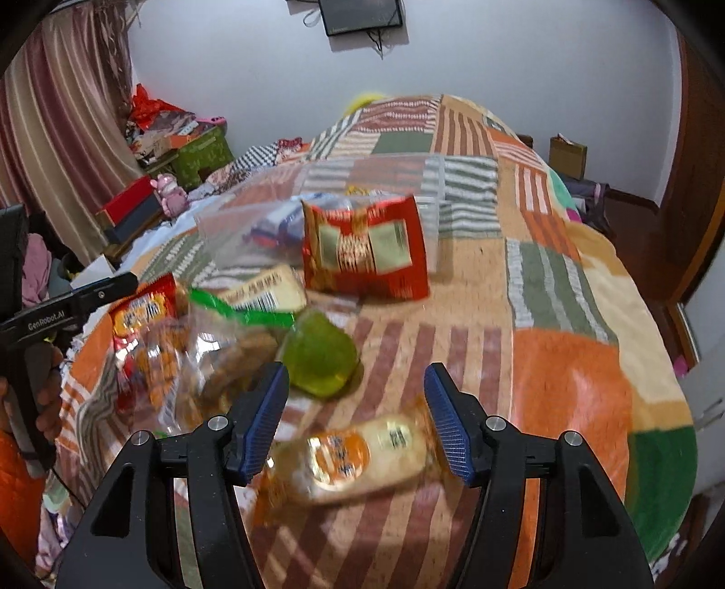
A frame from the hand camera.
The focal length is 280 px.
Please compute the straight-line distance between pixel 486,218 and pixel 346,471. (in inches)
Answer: 11.7
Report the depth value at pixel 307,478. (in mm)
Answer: 108
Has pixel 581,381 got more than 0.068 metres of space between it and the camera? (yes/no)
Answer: yes
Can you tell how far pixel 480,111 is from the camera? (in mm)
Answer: 599
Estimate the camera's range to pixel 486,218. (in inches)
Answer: 11.5
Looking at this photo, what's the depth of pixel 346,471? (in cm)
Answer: 11.0
